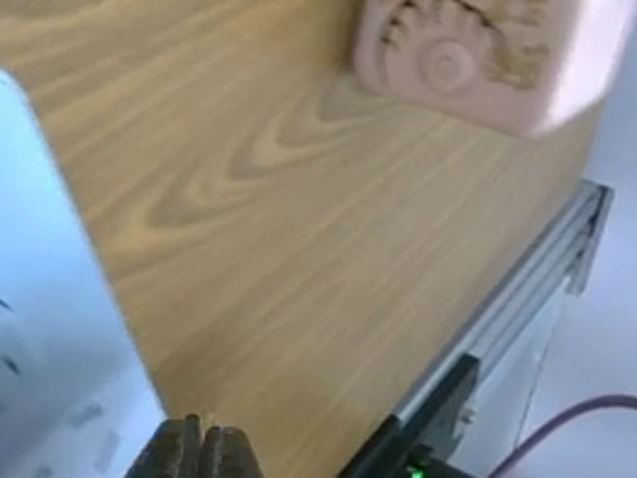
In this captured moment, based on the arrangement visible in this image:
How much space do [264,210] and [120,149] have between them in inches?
2.77

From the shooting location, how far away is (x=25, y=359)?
0.132 metres

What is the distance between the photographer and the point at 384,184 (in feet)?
1.052

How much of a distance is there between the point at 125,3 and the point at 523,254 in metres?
0.439

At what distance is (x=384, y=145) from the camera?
0.307m

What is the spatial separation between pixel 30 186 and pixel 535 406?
720 millimetres

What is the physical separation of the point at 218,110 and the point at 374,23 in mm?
60

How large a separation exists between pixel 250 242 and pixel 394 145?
0.273 ft

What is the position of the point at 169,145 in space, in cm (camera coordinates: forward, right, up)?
(19.9, -3.1, 1.9)

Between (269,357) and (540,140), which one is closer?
(269,357)

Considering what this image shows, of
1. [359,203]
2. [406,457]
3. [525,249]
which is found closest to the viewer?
[359,203]

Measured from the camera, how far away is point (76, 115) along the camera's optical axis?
17.0 centimetres

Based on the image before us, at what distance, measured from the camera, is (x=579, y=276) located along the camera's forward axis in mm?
722

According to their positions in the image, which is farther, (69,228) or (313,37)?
(313,37)

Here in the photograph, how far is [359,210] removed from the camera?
12.19 inches

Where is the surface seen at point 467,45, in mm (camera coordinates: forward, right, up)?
(241, 36, 47)

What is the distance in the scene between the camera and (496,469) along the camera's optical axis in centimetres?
71.5

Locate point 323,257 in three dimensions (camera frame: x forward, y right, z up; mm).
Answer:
(296, 1, -6)

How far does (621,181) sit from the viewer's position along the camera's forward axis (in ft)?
2.204

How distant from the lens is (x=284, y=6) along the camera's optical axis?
22.2 cm

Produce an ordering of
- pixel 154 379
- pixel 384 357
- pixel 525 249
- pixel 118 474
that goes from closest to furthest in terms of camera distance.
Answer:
pixel 118 474 < pixel 154 379 < pixel 384 357 < pixel 525 249

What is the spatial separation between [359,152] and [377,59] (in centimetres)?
4.2

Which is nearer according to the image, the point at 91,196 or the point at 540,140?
the point at 91,196
